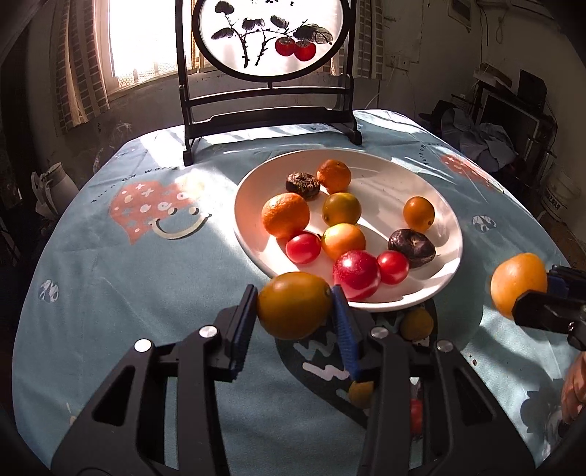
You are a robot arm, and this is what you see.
Question: what depth is the white plate @ (445, 220) at
[A] 19.1 inches [B] 41.2 inches [C] 8.9 inches
Answer: C

Question: From this vantage point, how far off is the dull orange fruit @ (294, 305)?
[A] 7.0 inches [B] 22.4 inches [C] 3.9 inches [D] 12.6 inches
Answer: C

Question: Depth to the painted screen @ (267, 40), please.
[A] 12.3 inches [B] 18.5 inches [C] 8.2 inches
Answer: A

Question: what depth is the small yellow-orange fruit @ (416, 324) at
[A] 35.0 inches [B] 19.2 inches [C] 5.8 inches [D] 10.5 inches
Answer: C

Question: Pick the nearer of point (247, 54) and point (114, 268).
[A] point (114, 268) [B] point (247, 54)
Answer: A

Question: How far away from the viewer does the tabletop @ (128, 278) sit?
[A] 3.9 inches [B] 7.2 inches
Answer: B

Question: How far does the camera sit from point (384, 182)?
[A] 42.5 inches [B] 22.7 inches [C] 12.1 inches [D] 79.7 inches
Answer: C

